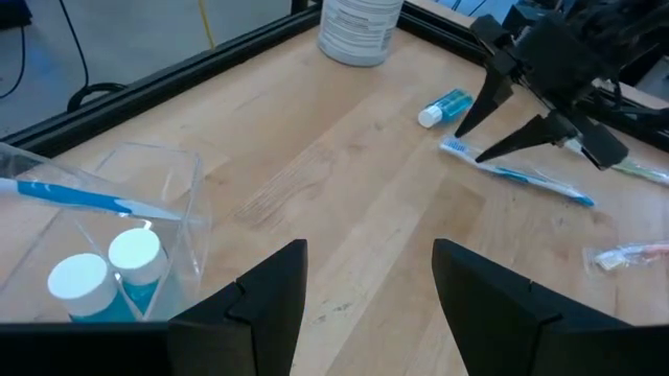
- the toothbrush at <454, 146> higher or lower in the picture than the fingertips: higher
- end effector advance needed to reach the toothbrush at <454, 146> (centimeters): 30
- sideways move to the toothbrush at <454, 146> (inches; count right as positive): +5
